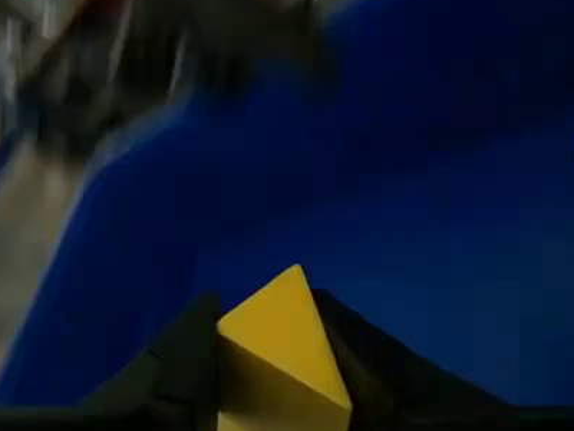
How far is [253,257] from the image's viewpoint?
611 millimetres

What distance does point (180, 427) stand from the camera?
0.05m

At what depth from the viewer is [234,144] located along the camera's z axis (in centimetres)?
52.3

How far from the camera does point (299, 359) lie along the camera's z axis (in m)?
0.08

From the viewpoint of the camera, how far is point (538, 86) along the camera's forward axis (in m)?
0.46

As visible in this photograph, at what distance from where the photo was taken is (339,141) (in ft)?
1.69

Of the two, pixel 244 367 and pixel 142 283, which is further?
pixel 142 283

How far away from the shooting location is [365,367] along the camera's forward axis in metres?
0.07

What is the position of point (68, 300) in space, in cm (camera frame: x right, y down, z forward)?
(-23.7, 9.2, 47.4)

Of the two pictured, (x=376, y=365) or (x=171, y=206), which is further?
(x=171, y=206)

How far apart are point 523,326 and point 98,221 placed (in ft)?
1.48

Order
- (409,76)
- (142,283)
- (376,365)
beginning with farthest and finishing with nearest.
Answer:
(142,283)
(409,76)
(376,365)

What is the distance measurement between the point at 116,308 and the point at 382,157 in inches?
13.67

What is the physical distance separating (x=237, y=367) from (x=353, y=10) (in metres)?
0.39

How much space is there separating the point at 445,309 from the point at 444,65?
8.60 inches

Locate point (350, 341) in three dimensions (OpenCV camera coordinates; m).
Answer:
(0.011, 0.021, 0.081)

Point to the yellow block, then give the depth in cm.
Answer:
(281, 354), 8.2 cm

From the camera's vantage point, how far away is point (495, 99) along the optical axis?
47.1cm
